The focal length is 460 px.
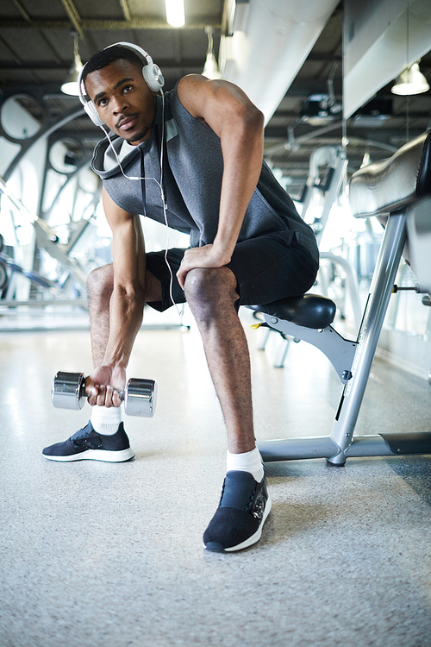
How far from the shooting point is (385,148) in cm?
309

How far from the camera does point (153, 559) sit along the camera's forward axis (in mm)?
873

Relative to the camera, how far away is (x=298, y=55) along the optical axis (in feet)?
11.2

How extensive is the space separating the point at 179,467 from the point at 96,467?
0.25m

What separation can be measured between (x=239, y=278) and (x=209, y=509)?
542 millimetres

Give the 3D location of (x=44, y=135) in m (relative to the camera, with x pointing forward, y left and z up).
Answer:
(5.40, 2.02, 2.22)

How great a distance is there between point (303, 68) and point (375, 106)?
3.78 m

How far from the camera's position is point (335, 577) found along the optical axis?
0.80 m

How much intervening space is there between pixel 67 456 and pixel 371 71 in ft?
10.6

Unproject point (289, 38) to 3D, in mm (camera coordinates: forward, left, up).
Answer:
(3117, -501, 1938)

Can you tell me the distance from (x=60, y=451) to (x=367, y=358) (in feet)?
3.12

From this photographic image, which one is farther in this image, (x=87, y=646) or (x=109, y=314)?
(x=109, y=314)

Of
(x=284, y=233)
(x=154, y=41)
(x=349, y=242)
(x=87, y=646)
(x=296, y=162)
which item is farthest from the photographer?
(x=296, y=162)

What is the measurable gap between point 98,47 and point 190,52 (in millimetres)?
1168

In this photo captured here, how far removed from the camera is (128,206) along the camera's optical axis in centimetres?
130

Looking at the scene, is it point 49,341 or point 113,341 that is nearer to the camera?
point 113,341

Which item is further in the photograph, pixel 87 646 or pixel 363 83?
pixel 363 83

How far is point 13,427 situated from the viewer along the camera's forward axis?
69.1 inches

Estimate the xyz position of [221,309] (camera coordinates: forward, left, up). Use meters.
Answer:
(0.99, -0.01, 0.03)

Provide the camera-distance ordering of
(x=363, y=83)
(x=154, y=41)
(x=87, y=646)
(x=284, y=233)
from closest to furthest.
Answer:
(x=87, y=646) → (x=284, y=233) → (x=363, y=83) → (x=154, y=41)

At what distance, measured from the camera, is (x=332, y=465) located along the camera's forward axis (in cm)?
133

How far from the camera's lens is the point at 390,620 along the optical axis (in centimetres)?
69

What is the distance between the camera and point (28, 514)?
106 cm
